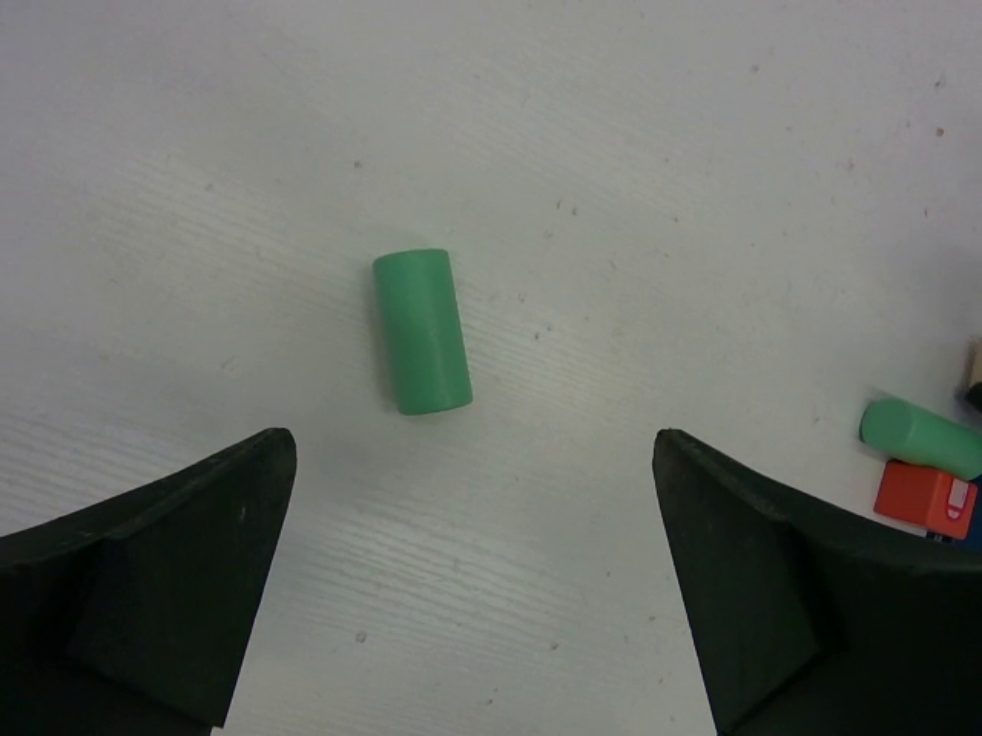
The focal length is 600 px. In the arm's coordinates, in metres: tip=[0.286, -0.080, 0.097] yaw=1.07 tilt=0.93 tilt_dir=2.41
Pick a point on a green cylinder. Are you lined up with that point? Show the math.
Green cylinder: pixel (415, 279)
Where the gripper would land if it went straight down: (405, 446)
Error right in the picture ≈ -0.002 m
Error up in the picture ≈ 0.062 m
Picture right, in the arm's axes = (cos(yaw), sin(yaw)) = (cos(1.07), sin(1.07)) = (0.480, 0.877)
Picture up, in the arm's axes = (-sin(yaw), cos(yaw)) = (-0.877, 0.480)
Move = error right × picture right + error up × picture up = -0.002 × (0.480, 0.877) + 0.062 × (-0.877, 0.480) = (-0.055, 0.028) m
New position = tip + move = (0.286, -0.080) + (-0.055, 0.028) = (0.231, -0.052) m
Distance to move = √((-0.055)² + 0.028²) = 0.062 m
Lined up (within 0.02 m)? 0.062 ≥ 0.02, so no
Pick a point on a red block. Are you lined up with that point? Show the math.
Red block: pixel (932, 499)
Where the gripper would land if it went straight down: (405, 446)
Error right in the picture ≈ 0.268 m
Error up in the picture ≈ -0.031 m
Picture right, in the arm's axes = (cos(yaw), sin(yaw)) = (cos(1.07), sin(1.07)) = (0.480, 0.877)
Picture up, in the arm's axes = (-sin(yaw), cos(yaw)) = (-0.877, 0.480)
Move = error right × picture right + error up × picture up = 0.268 × (0.480, 0.877) + (-0.031) × (-0.877, 0.480) = (0.156, 0.220) m
New position = tip + move = (0.286, -0.080) + (0.156, 0.220) = (0.442, 0.140) m
Distance to move = √(0.156² + 0.220²) = 0.270 m
Lined up (within 0.02 m)? 0.270 ≥ 0.02, so no
